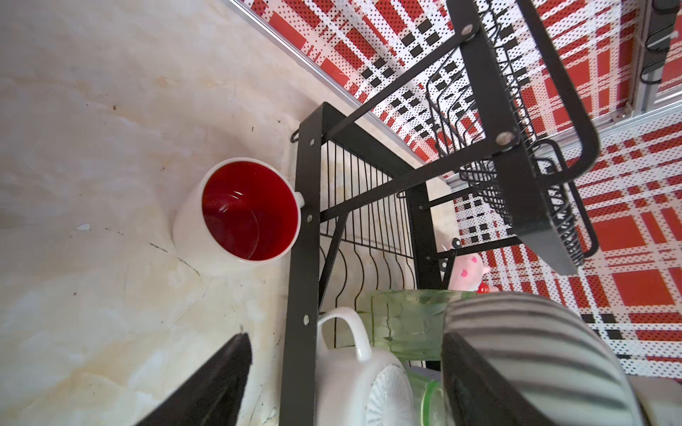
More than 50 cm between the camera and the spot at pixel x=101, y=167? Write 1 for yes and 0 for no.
0

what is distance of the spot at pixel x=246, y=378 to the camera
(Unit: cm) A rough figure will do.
Its depth is about 9 cm.

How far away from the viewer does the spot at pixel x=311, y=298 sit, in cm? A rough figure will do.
I'd say 22 cm.

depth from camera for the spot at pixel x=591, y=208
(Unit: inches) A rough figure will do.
Approximately 23 in.

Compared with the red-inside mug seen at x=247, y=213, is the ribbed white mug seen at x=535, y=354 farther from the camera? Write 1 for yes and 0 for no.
0

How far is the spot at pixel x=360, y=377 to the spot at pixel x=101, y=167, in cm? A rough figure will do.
I get 26 cm.

